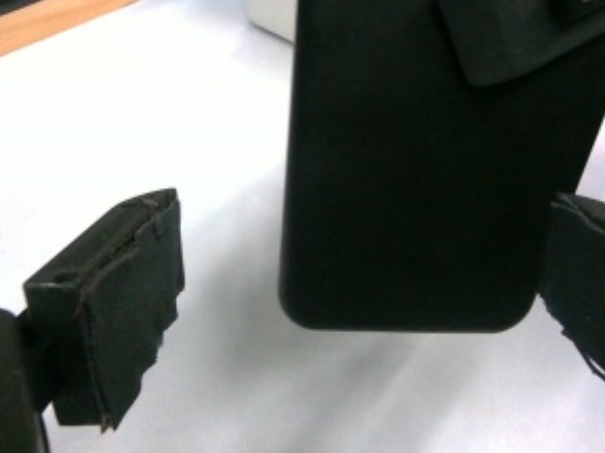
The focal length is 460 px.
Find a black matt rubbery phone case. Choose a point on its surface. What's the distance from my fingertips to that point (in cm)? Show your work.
Where the fingertips would meet: pixel (360, 227), depth ≈ 11.2 cm
Black matt rubbery phone case: pixel (435, 160), depth ≈ 10.7 cm
Forward = object depth − fingertip depth = 10.7 − 11.2 = -0.5 cm
Right of the fingertips ≈ 1.7 cm
Down from the fingertips ≈ -1.6 cm
Straight-line distance = √(forward² + right² + down²) = √((-0.5)² + 1.7² + (-1.6)²) = 2.4 cm
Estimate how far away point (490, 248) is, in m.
0.12
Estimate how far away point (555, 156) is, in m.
0.11
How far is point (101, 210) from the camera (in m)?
0.24
